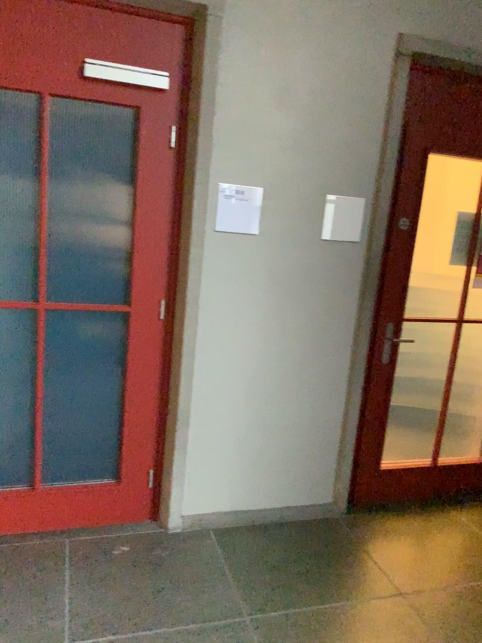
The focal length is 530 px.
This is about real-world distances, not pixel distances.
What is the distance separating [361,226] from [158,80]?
1.18 meters

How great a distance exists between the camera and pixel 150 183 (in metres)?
2.39

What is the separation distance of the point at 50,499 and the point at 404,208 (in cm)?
228

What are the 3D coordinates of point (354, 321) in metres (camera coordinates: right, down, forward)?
(0.59, 0.04, 2.77)

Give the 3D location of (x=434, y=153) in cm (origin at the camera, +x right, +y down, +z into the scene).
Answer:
(101, -84, 277)

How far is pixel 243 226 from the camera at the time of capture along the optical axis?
248cm

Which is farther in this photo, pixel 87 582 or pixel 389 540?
pixel 389 540

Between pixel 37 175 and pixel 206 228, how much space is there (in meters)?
0.75

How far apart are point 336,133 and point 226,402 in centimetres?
140

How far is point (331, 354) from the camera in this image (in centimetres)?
277

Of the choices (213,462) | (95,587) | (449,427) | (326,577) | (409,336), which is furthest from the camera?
(449,427)

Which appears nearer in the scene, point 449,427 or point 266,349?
point 266,349

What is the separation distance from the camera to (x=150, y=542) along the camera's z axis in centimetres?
256

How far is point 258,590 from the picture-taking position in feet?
7.56

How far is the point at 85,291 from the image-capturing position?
242 centimetres

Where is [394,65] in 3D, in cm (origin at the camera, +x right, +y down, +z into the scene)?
(74, -120, 256)

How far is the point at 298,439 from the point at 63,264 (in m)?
1.48

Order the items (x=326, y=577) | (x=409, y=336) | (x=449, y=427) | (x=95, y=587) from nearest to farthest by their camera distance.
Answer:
(x=95, y=587), (x=326, y=577), (x=409, y=336), (x=449, y=427)

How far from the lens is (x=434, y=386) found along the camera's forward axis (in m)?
3.09

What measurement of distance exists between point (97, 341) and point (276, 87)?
1.41m

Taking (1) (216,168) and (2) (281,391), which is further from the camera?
(2) (281,391)

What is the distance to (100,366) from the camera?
97.6 inches

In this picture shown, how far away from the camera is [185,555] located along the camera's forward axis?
2.49m
